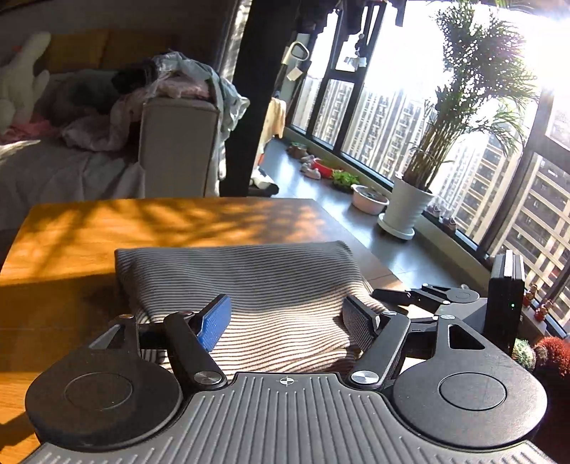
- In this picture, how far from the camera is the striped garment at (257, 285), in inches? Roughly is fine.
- About 11 in from the camera.
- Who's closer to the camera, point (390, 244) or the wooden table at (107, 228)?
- Going with the wooden table at (107, 228).
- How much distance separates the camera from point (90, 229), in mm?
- It's about 310 mm away.
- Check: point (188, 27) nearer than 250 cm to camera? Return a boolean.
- True
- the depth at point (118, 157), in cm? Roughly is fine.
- Looks like 69 cm.
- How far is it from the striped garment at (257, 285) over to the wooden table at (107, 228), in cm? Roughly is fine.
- The distance is about 24 cm.
